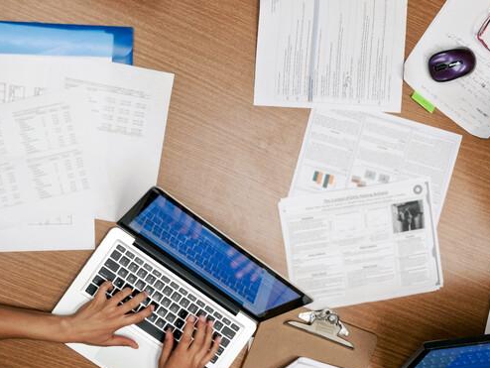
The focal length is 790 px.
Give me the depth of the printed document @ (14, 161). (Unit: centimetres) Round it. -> 141 cm.
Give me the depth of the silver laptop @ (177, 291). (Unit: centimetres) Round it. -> 142 cm.
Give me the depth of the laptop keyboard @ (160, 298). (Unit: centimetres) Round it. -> 142 cm.
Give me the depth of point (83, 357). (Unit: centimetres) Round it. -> 143 cm.
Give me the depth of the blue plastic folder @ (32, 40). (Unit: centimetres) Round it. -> 140 cm.
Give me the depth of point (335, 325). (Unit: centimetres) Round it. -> 144 cm.
